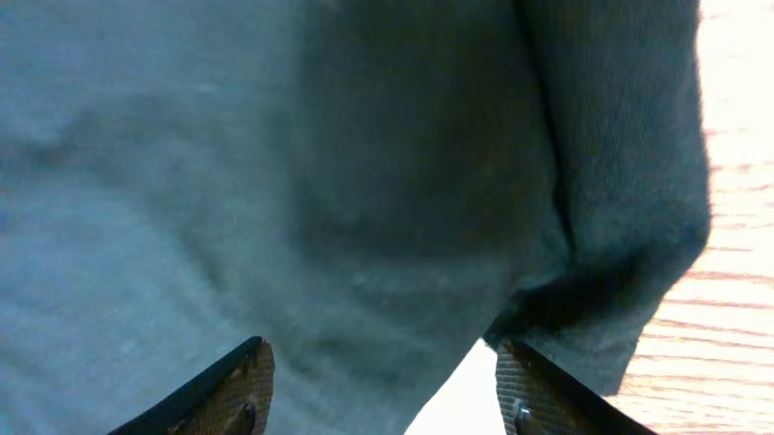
Project the fingertip-to-dark fabric located at <334, 177> vector onto the approach axis: how long is it? I need it in mm.
about 42 millimeters

With depth held fixed, what translation aligns the gripper with the dark fabric located at <334, 177>? I need it in mm.
left 15 millimeters / up 32 millimeters

